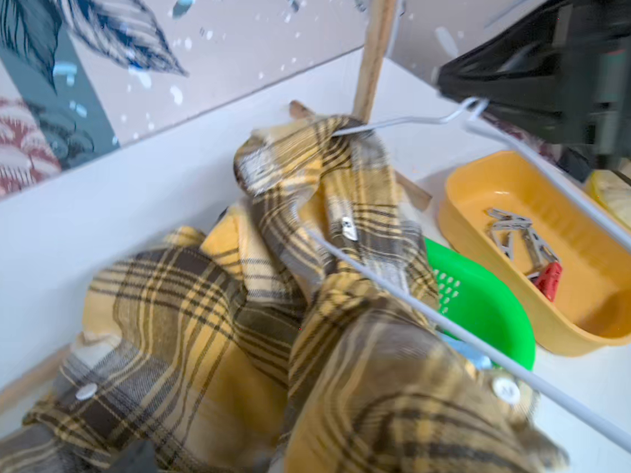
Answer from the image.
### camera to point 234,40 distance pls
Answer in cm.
63.4 cm.

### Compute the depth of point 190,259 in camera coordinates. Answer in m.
0.274 m.

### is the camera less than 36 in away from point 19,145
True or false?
True.

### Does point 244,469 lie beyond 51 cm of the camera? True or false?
False.

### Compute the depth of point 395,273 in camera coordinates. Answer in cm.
29.8 cm.

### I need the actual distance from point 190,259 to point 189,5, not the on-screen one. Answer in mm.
450 mm.

